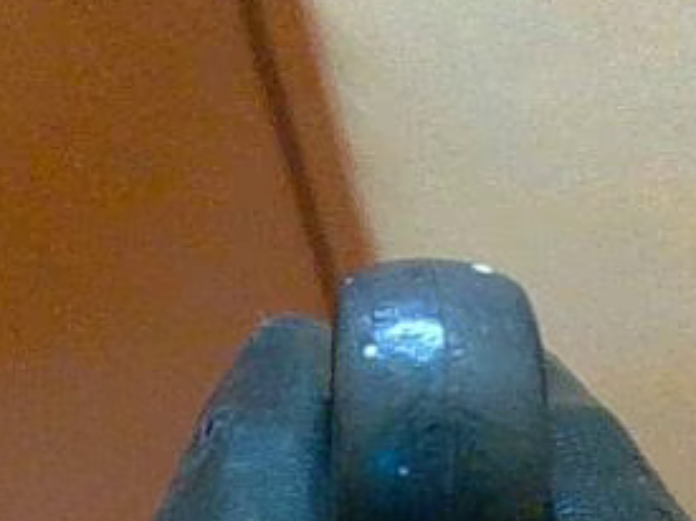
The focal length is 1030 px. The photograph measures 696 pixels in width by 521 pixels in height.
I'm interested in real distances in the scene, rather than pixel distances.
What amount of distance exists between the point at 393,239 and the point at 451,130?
0.300 ft

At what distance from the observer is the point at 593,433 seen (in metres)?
0.076

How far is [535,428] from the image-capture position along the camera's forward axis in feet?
0.218

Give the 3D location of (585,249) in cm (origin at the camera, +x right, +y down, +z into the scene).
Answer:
(15.3, -0.7, 67.2)

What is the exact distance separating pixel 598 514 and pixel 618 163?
0.589m

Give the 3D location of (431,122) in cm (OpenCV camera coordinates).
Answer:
(5.1, -8.5, 64.5)

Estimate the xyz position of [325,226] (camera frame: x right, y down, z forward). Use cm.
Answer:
(-1.6, -2.3, 70.6)

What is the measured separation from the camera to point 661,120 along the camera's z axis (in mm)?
613

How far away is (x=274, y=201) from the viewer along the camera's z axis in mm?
701

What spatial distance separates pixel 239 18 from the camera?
2.069ft

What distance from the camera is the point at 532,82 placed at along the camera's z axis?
0.616 meters

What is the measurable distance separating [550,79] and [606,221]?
103 mm

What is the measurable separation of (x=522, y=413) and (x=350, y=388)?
0.037ft

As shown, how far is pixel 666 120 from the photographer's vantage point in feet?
2.010

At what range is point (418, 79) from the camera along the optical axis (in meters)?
0.631

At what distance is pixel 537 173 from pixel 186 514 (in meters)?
0.600

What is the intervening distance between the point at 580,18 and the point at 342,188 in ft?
0.616

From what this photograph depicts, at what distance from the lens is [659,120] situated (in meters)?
0.613
